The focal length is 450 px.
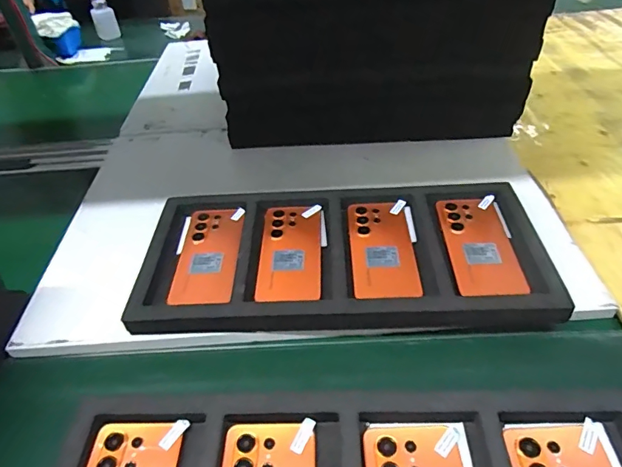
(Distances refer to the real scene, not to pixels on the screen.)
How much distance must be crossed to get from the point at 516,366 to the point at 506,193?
0.798ft

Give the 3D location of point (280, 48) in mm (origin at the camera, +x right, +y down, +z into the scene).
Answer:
(-46, -282, 686)

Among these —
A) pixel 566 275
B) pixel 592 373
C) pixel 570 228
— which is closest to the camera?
pixel 592 373

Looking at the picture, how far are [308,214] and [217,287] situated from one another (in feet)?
0.551

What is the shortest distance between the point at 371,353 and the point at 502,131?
0.468 meters

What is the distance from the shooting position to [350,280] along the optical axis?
0.525m

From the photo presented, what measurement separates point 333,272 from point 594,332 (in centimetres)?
29.6

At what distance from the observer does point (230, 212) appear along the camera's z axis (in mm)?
637

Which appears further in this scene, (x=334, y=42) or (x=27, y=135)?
(x=27, y=135)

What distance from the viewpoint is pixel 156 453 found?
384mm

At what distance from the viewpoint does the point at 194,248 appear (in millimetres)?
588

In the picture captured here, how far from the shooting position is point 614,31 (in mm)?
1097

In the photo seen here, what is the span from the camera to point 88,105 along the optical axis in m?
1.266

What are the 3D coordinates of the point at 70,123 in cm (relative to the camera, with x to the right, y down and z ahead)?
(-63.2, -28.8, 117.5)

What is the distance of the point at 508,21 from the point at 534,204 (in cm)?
26.5

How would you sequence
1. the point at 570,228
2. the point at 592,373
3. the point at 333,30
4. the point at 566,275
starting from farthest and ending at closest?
the point at 333,30
the point at 570,228
the point at 566,275
the point at 592,373

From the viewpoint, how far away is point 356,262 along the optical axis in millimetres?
546

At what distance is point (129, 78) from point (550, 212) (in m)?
1.135

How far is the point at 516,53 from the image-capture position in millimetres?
675

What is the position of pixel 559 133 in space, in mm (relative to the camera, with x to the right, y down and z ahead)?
(430, -173, 787)

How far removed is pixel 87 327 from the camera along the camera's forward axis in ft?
2.024

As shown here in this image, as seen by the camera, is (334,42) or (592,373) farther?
(334,42)

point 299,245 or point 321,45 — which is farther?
point 321,45
